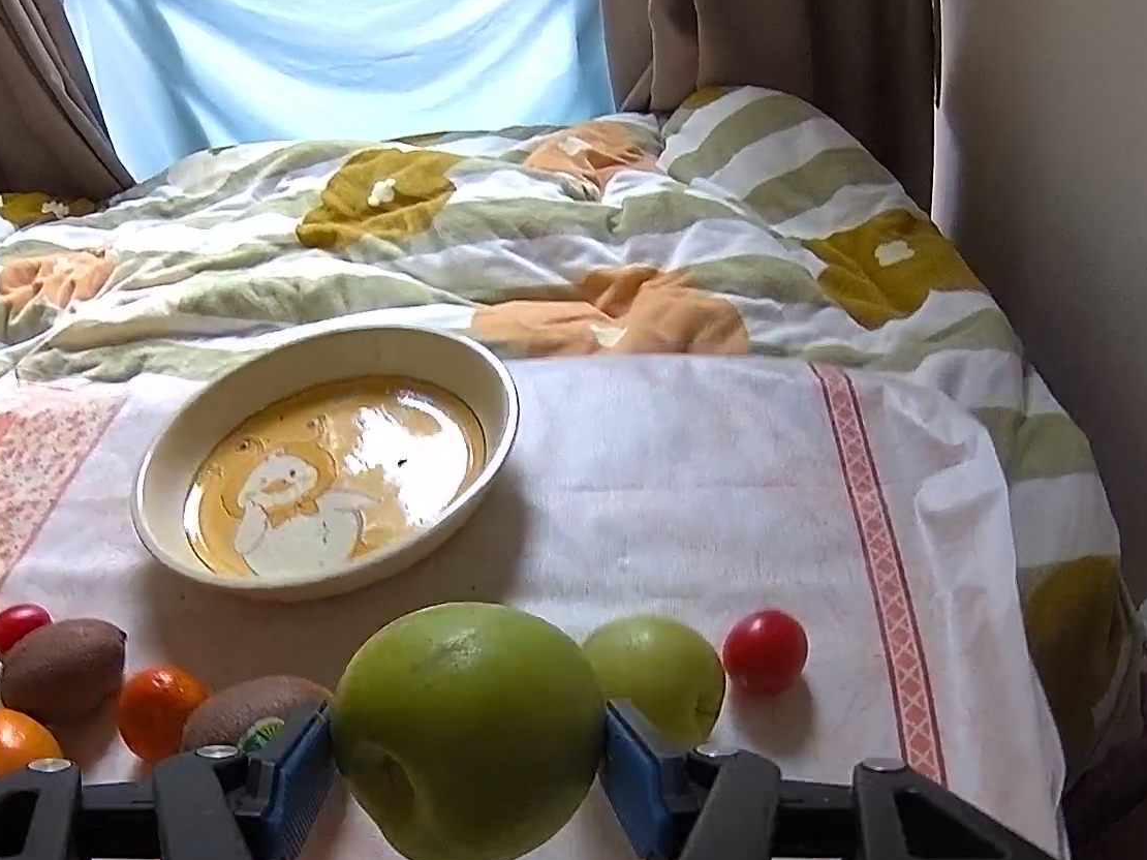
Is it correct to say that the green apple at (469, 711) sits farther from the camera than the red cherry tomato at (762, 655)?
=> No
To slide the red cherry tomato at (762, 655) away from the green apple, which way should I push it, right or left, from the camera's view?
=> Right
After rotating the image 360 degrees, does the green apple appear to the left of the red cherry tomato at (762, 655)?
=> Yes
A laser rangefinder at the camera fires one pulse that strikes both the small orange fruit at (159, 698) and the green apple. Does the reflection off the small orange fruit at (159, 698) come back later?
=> Yes
